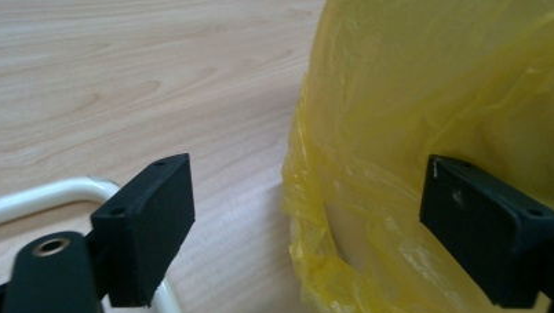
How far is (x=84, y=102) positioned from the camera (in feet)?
0.67

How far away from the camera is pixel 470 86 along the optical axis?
3.10 inches

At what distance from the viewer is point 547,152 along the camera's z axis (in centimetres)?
7.1

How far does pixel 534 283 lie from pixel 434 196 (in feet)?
0.10

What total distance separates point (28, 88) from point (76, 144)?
0.06 meters

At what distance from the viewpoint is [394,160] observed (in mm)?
104

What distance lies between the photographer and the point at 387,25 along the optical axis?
0.10 meters

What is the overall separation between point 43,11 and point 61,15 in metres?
0.01

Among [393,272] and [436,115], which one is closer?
[436,115]

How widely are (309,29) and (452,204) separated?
298 mm

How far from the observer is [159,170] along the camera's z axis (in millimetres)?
85

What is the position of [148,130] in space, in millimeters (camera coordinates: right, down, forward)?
(-86, -18, 200)

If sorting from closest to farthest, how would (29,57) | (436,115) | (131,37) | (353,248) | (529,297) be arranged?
(529,297) → (436,115) → (353,248) → (29,57) → (131,37)

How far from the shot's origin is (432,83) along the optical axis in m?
0.09

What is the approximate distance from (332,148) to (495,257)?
0.08 m

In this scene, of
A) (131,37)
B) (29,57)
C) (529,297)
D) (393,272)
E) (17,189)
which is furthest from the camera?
(131,37)

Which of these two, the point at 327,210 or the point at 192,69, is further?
the point at 192,69

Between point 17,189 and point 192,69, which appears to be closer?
point 17,189

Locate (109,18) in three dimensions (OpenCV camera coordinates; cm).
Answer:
(-15.5, -12.8, 27.5)

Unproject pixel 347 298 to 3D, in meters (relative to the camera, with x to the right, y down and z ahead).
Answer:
(0.030, 0.059, 0.125)

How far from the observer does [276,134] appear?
0.723ft

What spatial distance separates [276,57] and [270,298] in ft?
0.71

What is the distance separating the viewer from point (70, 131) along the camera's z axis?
18.8 cm
